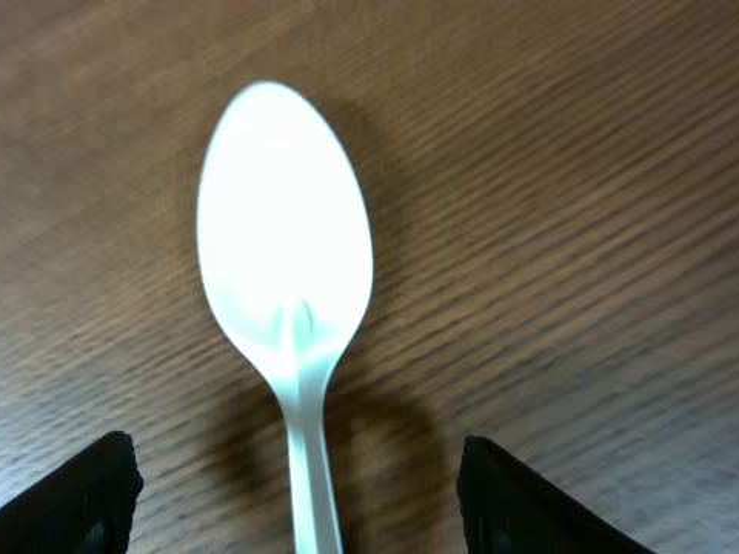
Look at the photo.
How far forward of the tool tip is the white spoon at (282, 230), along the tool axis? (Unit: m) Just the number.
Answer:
0.034
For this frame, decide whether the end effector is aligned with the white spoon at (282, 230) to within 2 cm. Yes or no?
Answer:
No
